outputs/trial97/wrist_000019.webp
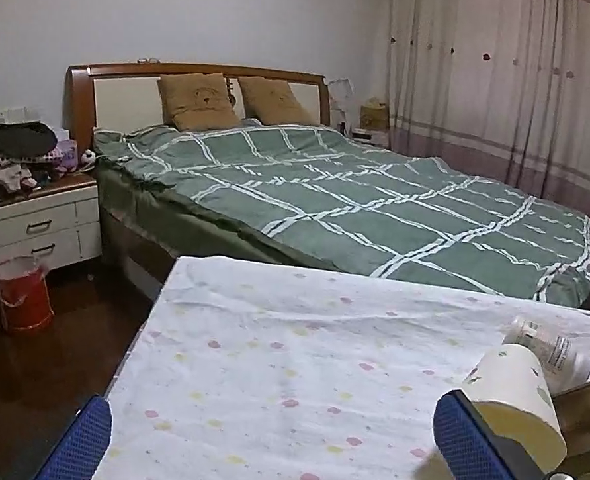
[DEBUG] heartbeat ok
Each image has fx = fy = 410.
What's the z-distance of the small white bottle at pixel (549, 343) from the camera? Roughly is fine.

0.3 meters

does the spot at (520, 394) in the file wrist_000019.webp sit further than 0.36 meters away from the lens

no

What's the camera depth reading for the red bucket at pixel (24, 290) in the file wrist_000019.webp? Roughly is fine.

1.3 meters

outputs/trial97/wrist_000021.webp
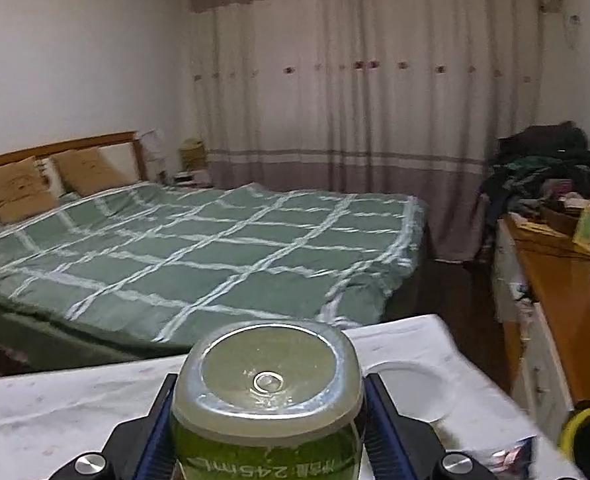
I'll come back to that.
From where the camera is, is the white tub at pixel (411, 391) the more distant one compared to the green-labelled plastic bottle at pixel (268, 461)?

yes

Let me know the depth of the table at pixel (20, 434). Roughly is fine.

0.3 meters

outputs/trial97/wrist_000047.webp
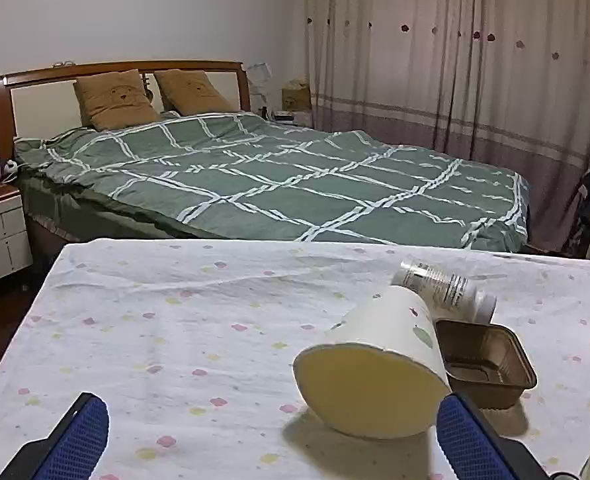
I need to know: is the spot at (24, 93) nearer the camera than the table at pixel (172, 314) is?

no

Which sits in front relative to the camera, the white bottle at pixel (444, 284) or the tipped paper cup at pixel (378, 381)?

the tipped paper cup

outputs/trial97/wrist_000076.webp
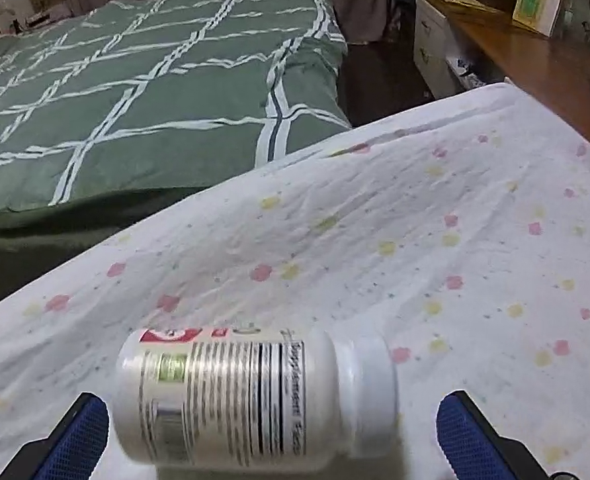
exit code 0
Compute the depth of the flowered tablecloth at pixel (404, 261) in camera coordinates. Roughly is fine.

0.2 meters

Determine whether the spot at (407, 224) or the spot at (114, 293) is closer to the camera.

the spot at (114, 293)

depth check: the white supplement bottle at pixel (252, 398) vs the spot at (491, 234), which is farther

the spot at (491, 234)

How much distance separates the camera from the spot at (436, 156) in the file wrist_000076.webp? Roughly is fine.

0.2 meters

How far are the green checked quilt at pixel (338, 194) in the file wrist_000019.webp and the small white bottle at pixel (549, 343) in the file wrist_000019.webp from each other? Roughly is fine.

1.2 meters

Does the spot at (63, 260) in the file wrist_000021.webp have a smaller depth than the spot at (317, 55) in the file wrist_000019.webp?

yes

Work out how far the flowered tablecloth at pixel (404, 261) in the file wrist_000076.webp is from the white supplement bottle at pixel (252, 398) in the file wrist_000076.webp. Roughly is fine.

0.1 meters

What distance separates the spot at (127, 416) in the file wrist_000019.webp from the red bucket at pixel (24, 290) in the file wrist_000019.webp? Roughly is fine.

1.4 meters

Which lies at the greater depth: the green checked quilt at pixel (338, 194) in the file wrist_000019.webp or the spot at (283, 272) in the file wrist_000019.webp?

the green checked quilt at pixel (338, 194) in the file wrist_000019.webp

